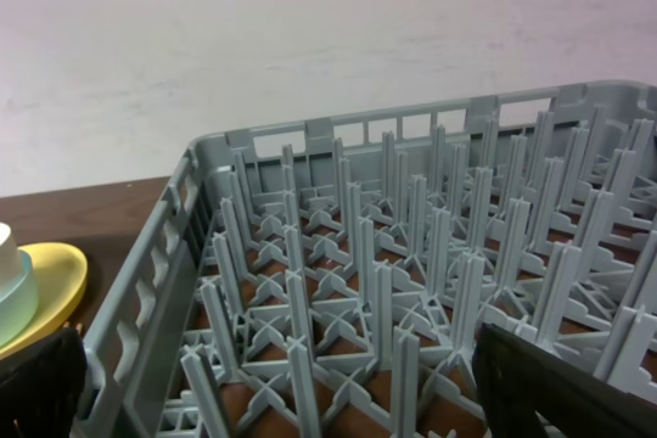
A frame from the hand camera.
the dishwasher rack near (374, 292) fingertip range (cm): 16.8
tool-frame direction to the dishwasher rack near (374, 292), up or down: down
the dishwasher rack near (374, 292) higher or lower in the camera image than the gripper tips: higher
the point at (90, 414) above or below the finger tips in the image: below
